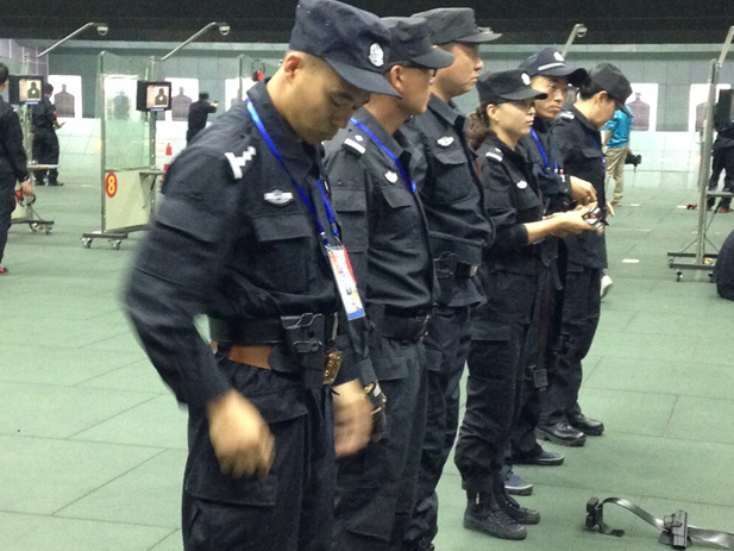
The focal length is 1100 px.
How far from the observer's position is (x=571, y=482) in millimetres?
4859

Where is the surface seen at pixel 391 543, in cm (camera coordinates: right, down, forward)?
(8, 82, 337)

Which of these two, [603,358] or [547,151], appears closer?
[547,151]

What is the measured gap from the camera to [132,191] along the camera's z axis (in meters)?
12.5

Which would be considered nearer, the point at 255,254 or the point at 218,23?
the point at 255,254

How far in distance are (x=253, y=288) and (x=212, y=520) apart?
0.47 m

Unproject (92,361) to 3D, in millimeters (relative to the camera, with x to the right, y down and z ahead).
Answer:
(-1699, 530, 6811)

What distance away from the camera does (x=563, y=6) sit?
35.1ft

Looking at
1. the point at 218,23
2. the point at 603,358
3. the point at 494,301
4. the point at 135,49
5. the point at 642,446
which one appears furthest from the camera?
the point at 135,49

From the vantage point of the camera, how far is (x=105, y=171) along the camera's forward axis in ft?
39.5

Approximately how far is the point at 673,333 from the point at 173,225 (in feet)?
21.9

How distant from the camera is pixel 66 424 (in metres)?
5.43

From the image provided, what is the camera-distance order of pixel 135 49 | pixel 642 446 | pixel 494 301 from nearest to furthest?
pixel 494 301, pixel 642 446, pixel 135 49

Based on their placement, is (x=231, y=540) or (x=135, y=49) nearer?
(x=231, y=540)

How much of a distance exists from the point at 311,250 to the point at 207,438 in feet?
1.42

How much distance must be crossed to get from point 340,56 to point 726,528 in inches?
117

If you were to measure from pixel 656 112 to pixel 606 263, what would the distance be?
17375 millimetres

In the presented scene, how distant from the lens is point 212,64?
23.9m

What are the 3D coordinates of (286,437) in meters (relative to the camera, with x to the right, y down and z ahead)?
(-0.16, 0.33, 2.23)

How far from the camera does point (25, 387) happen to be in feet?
20.1

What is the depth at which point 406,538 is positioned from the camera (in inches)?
141

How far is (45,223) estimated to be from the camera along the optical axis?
529 inches

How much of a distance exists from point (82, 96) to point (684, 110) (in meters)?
13.2
